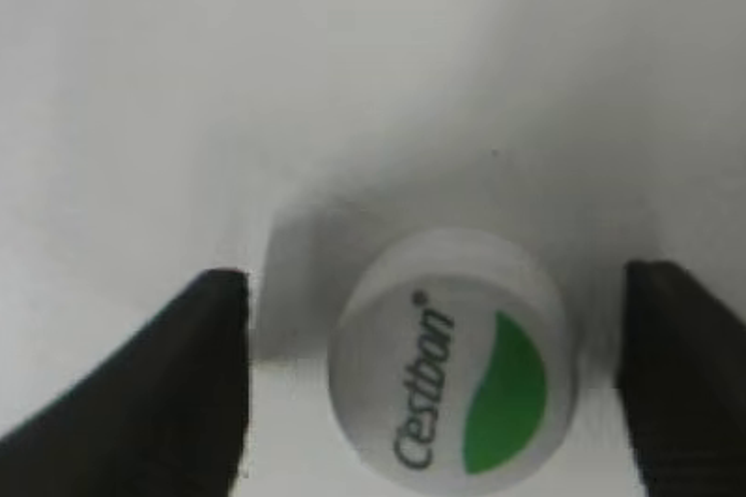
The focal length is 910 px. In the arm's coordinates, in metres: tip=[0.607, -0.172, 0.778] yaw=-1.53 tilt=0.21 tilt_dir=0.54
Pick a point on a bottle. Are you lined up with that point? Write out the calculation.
Bottle: pixel (453, 346)
Spot straight below the gripper: (442, 337)
Offset right in the picture ≈ 0.002 m
Offset up in the picture ≈ 0.004 m
Picture right, in the arm's axes = (cos(yaw), sin(yaw)) = (cos(-1.53), sin(-1.53)) = (0.041, -0.999)
Picture up, in the arm's axes = (-sin(yaw), cos(yaw)) = (0.999, 0.041)
Move = offset right × picture right + offset up × picture up = 0.002 × (0.041, -0.999) + 0.004 × (0.999, 0.041) = (0.004, -0.002) m
Goal = tip + move = (0.607, -0.172) + (0.004, -0.002) = (0.611, -0.174) m
Length of the move = √(0.004² + (-0.002)²) = 0.004 m
Lined up (within 0.02 m)? 0.004 < 0.02, so yes
